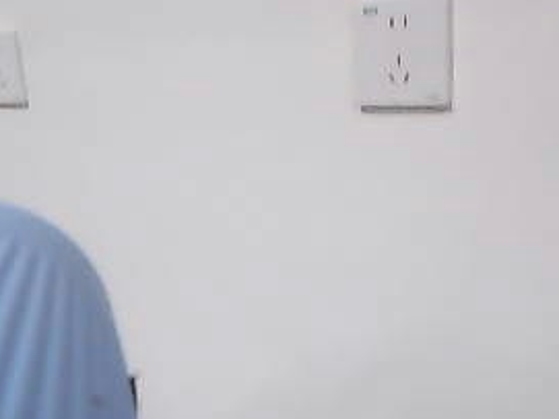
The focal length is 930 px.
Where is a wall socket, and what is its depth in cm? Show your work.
Location: (405, 46)
Edges: (353, 52), (452, 52)
Size in pixels = 452 - 353 = 99 px
True size ≈ 8.2 cm
Distance from the camera = focal length × true size / size in pixels = 930 × 8.2 / 99 = 77.0 cm
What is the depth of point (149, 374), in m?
1.075
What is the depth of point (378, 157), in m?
0.780
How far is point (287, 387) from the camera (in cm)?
93.6
